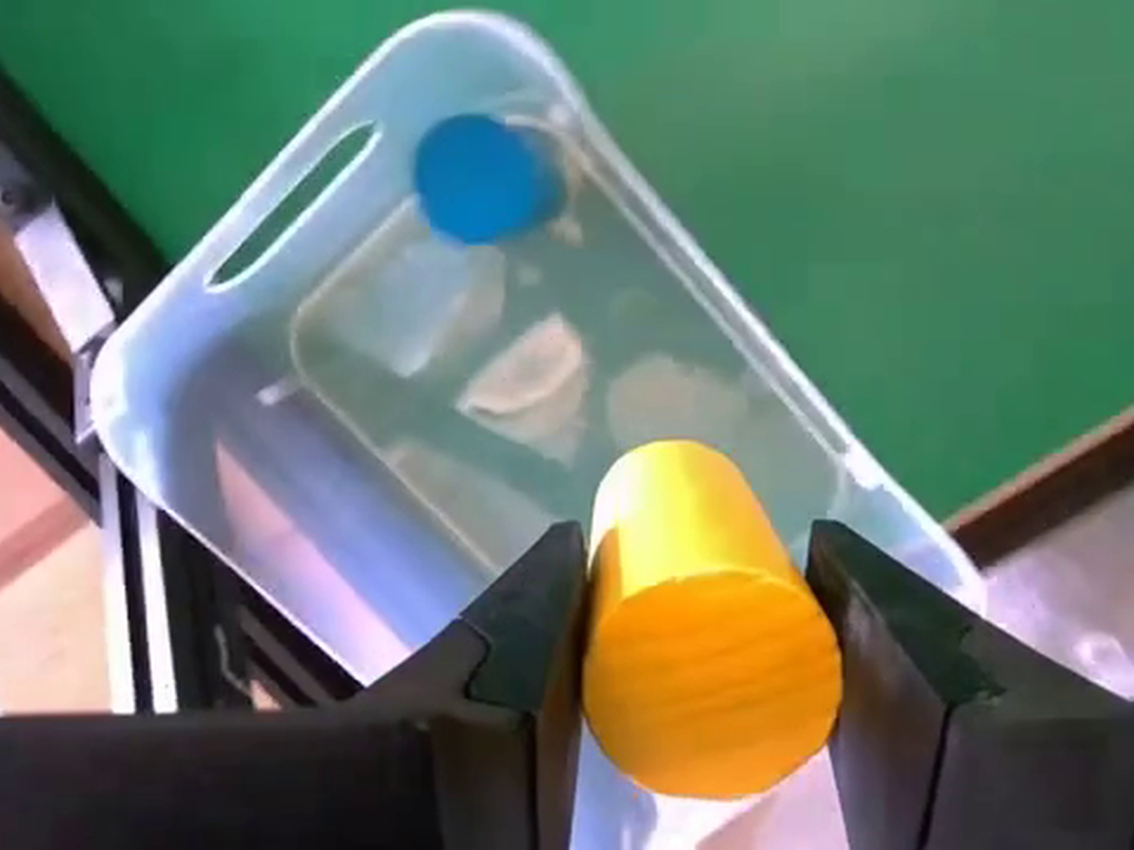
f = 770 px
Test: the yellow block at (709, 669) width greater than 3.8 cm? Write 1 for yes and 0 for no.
0
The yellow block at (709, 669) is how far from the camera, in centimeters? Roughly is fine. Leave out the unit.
8
